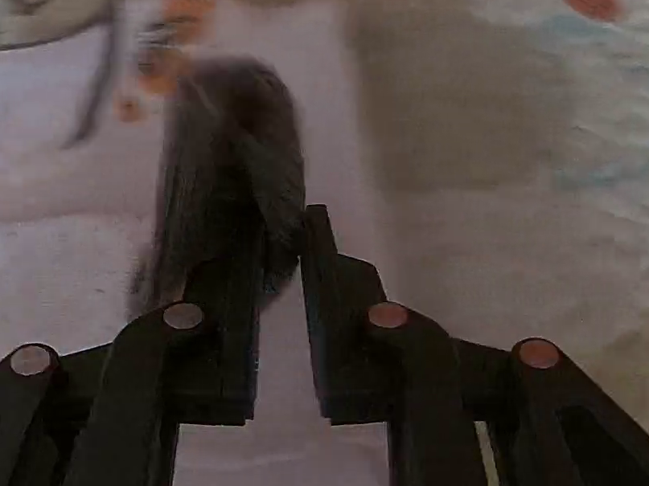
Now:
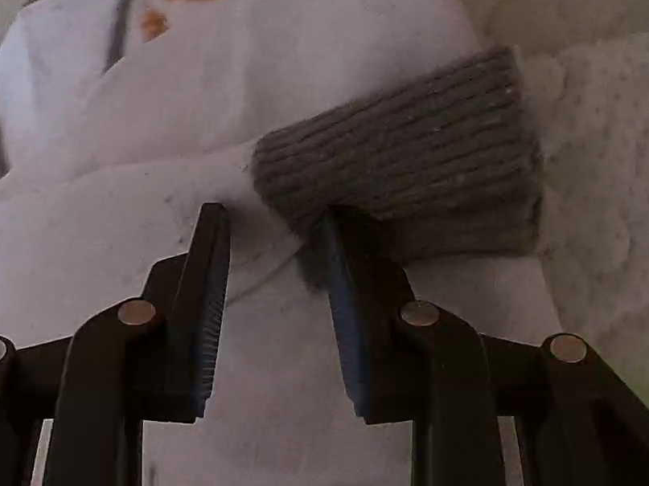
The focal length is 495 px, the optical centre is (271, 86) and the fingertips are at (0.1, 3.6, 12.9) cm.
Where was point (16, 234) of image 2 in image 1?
out of view
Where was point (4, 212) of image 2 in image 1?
out of view
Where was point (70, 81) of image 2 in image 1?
[35, 135]
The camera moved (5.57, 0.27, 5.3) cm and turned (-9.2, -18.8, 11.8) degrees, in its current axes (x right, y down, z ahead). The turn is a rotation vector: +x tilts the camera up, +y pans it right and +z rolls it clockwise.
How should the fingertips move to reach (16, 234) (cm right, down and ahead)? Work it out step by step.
Same point in image 1: out of view, so can't triangulate
Depth by eye ≈ 18.3 cm
Right of the camera ≈ -10.8 cm
Down from the camera ≈ 6.3 cm
From the fingertips = (right, down, depth) − fingertips = (-10.8, 6.3, 18.3) − (0.1, 3.6, 12.9) = (-10.9, 2.7, 5.4) cm
Between the fingers? no
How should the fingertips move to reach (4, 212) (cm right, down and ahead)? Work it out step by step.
Same point in image 1: out of view, so can't triangulate
Depth by eye ≈ 19.2 cm
Right of the camera ≈ -11.9 cm
Down from the camera ≈ 5.6 cm
From the fingertips = (right, down, depth) − fingertips = (-11.9, 5.6, 19.2) − (0.1, 3.6, 12.9) = (-12.0, 2.0, 6.3) cm
Between the fingers? no
